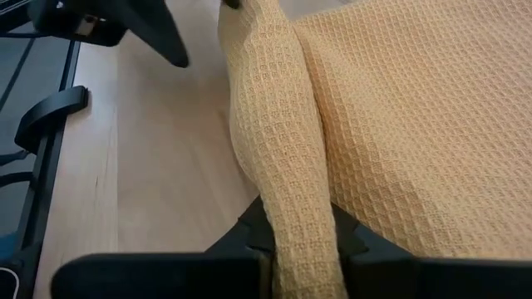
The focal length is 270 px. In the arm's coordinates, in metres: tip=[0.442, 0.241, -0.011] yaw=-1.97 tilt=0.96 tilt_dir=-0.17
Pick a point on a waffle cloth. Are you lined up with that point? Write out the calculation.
Waffle cloth: pixel (381, 85)
Going straight down, the gripper lands at: (292, 196)
Error right in the picture ≈ 0.047 m
Error up in the picture ≈ 0.062 m
Picture right, in the arm's axes = (cos(yaw), sin(yaw)) = (cos(-1.97), sin(-1.97)) = (-0.389, -0.921)
Picture up, in the arm's axes = (-sin(yaw), cos(yaw)) = (0.921, -0.389)
Move = error right × picture right + error up × picture up = 0.047 × (-0.389, -0.921) + 0.062 × (0.921, -0.389) = (0.039, -0.067) m
Goal = tip + move = (0.442, 0.241) + (0.039, -0.067) = (0.481, 0.174) m
Length of the move = √(0.039² + (-0.067)²) = 0.078 m
Lined up (within 0.02 m)? 0.078 ≥ 0.02, so no
